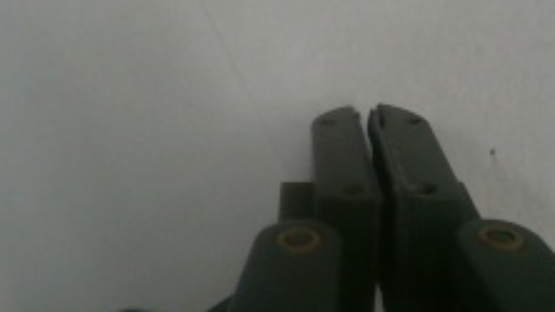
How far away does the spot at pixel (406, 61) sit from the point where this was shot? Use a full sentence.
The distance between the lens and the spot at pixel (406, 61) is 11.7cm.
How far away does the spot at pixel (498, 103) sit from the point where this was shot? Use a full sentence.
The distance between the lens and the spot at pixel (498, 103) is 11.3cm.
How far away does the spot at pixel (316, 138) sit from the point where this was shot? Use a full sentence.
The distance between the lens and the spot at pixel (316, 138) is 9.0cm.
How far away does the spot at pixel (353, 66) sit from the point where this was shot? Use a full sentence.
The distance between the lens and the spot at pixel (353, 66) is 11.8cm.
